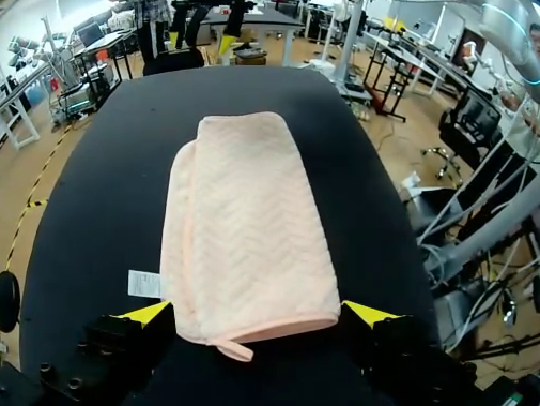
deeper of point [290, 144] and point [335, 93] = Point [335, 93].
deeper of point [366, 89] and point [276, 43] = Point [276, 43].
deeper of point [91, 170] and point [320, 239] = Point [91, 170].
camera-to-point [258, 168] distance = 31 centimetres.
